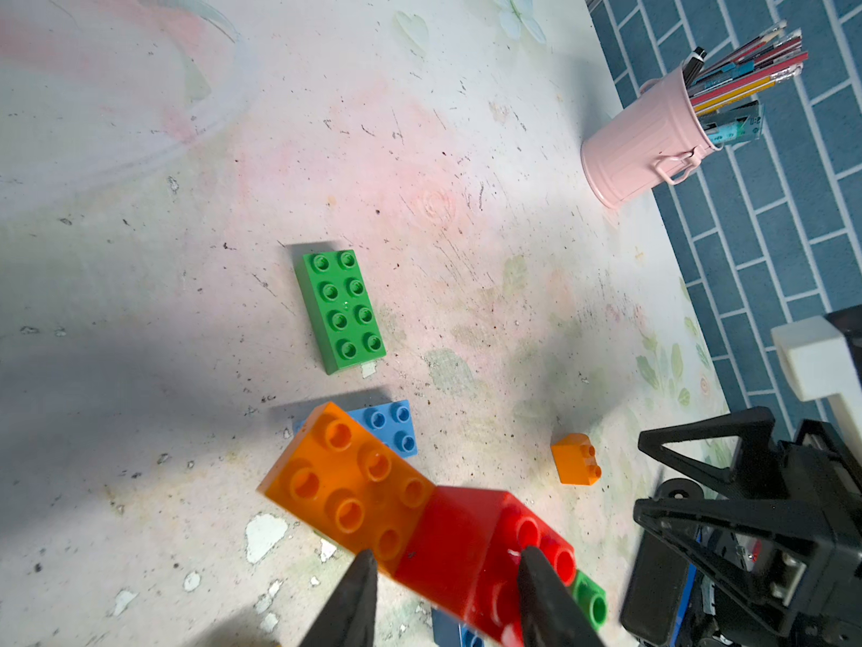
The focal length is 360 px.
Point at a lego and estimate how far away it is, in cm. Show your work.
Pixel: (340, 310)
Edges: (322, 252), (357, 364)
Size in the image = sqrt((357 - 322)^2 + (364 - 252)^2) = 117 px
Physical size: about 6.3 cm
Depth = focal length * physical size / size in the image = 360 * 6.3 / 117 = 19.4 cm
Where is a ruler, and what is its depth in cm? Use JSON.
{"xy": [737, 126], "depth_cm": 37.9}
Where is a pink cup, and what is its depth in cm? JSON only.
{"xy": [642, 152], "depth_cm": 39.4}
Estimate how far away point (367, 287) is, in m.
0.241
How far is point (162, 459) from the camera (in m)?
0.165
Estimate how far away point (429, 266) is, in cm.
27.5
